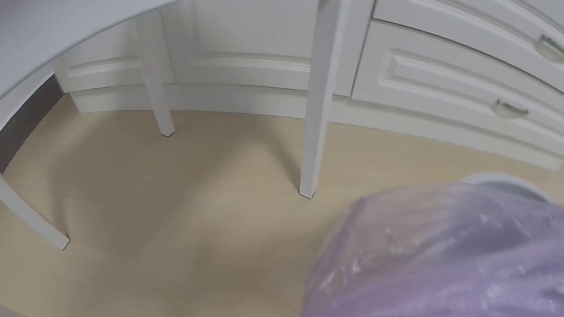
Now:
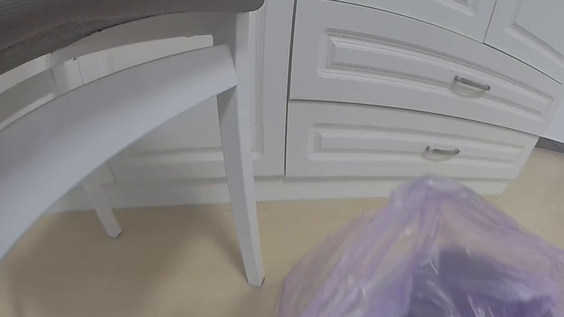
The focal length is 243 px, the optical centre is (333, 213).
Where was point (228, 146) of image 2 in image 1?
[321, 38]
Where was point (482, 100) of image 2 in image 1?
[563, 67]
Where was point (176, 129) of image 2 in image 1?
[248, 31]
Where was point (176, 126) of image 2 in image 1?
[249, 29]
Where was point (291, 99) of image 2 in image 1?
[374, 17]
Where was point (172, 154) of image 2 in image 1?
[240, 58]
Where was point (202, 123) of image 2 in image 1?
[278, 28]
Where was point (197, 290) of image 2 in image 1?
[247, 193]
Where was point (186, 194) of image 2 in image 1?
[247, 101]
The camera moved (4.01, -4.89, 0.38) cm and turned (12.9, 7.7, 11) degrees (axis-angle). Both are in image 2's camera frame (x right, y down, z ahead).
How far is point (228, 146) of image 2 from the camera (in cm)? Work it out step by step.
Same point in image 1: (321, 38)
Lens distortion: too large to triangulate
Estimated depth ≈ 24.8 cm
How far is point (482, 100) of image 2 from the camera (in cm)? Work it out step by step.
Same point in image 1: (563, 67)
Lens distortion: too large to triangulate
Estimated depth ≈ 50.6 cm
